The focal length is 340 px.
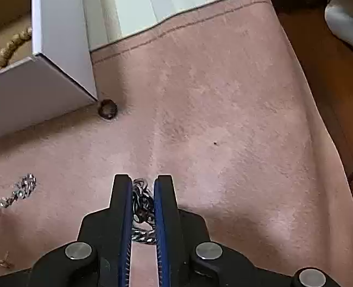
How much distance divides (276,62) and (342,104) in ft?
1.567

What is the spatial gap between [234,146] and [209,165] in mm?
19

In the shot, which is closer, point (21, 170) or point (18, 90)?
point (18, 90)

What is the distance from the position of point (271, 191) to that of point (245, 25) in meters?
0.109

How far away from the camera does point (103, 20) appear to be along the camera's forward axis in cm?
24.3

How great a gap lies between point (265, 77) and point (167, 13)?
0.281 ft

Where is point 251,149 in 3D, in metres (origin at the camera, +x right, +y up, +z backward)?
(0.043, -0.004, -0.191)

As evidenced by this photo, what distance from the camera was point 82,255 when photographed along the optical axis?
0.077 meters

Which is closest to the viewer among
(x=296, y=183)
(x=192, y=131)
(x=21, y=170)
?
(x=296, y=183)

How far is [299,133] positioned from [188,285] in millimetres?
137

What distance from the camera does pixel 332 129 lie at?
59.6 centimetres

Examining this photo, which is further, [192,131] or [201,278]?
[192,131]

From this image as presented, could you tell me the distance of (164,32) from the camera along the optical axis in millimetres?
224

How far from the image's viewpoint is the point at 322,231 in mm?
175

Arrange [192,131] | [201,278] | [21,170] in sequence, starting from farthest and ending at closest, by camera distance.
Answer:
[21,170] > [192,131] > [201,278]

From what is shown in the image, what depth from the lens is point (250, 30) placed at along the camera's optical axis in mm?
209

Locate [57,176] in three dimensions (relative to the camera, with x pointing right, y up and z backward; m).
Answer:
(-0.080, -0.024, -0.218)

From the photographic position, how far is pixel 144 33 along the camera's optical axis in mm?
229

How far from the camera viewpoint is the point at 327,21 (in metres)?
0.605

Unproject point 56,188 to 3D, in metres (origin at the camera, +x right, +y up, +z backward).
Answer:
(-0.080, -0.032, -0.215)

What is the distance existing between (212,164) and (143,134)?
4.7 cm

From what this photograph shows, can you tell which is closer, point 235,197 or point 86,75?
point 235,197

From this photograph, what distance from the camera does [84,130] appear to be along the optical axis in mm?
222
